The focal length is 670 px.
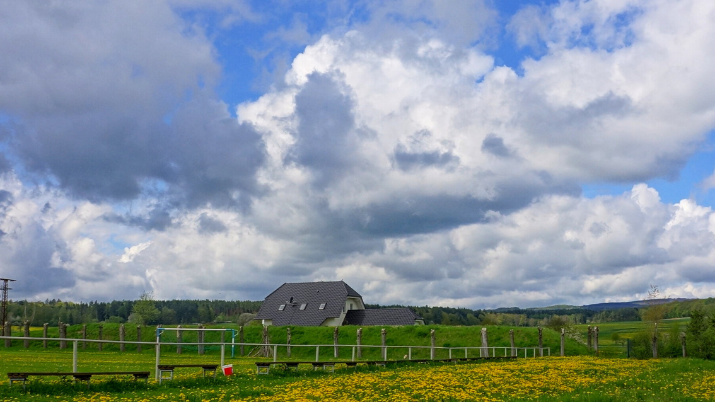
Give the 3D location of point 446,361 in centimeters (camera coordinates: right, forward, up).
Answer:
(427, 3175, -758)

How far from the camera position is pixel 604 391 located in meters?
16.8

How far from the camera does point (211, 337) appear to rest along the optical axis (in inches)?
2741

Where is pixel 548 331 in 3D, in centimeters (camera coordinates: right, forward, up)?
(1580, 5446, -1071)

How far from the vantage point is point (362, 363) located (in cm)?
2598

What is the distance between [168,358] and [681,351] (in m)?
33.3

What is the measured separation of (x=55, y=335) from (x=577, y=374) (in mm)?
45533

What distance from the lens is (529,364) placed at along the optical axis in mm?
29490

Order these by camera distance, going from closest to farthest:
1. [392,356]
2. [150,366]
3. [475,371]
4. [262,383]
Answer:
[262,383]
[475,371]
[150,366]
[392,356]

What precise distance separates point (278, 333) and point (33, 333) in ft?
76.7

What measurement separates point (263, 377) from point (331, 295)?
53.8 meters

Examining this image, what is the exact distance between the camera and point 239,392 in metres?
16.9

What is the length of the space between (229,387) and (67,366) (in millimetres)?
14430

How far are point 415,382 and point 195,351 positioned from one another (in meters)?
39.2

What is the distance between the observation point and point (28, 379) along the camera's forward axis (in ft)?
52.8

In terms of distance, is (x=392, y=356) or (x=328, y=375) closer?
(x=328, y=375)

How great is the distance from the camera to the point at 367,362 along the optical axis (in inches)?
1033

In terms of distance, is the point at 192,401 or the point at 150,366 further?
the point at 150,366

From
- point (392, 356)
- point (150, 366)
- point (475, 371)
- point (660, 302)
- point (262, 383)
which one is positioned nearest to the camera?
point (262, 383)

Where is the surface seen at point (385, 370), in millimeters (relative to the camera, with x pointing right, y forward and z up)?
(1119, 25518, -6364)

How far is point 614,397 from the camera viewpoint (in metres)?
15.6

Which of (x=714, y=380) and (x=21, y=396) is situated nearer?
(x=21, y=396)

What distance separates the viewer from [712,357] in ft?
133
